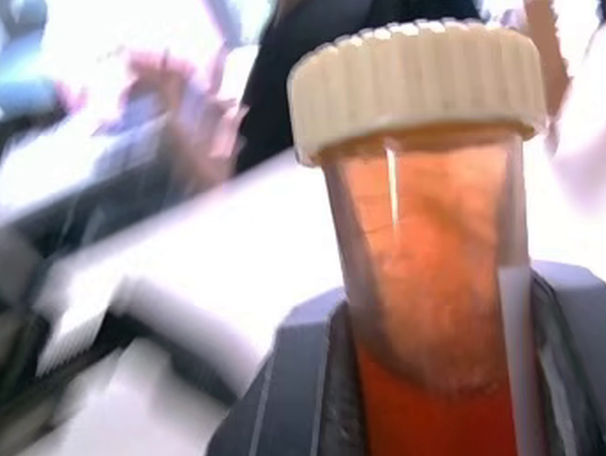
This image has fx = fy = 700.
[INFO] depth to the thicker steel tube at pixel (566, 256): Can't see any thicker steel tube
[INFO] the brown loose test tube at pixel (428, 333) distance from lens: 8 centimeters
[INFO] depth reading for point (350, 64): 8 centimeters
